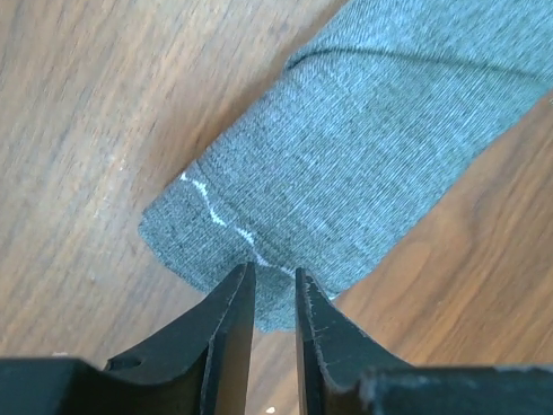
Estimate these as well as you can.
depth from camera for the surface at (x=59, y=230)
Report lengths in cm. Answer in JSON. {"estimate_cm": 18.6}
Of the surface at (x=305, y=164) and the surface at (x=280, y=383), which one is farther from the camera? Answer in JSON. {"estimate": "surface at (x=280, y=383)"}
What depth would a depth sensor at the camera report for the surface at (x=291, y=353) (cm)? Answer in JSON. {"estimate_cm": 21.6}
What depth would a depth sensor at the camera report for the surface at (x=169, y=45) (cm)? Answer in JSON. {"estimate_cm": 17.1}
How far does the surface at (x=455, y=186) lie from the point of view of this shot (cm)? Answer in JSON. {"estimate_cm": 20.1}
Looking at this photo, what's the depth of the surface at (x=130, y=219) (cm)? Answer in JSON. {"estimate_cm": 18.8}
